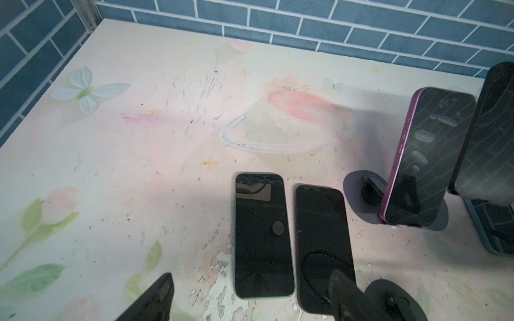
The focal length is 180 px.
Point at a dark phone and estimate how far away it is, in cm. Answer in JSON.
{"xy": [265, 279], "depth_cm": 21.4}
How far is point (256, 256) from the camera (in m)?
0.22
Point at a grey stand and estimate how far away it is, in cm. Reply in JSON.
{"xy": [366, 211], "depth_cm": 27.4}
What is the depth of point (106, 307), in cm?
19.1
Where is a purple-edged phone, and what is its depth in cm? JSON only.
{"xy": [439, 114], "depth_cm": 19.6}
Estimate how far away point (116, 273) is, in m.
0.20
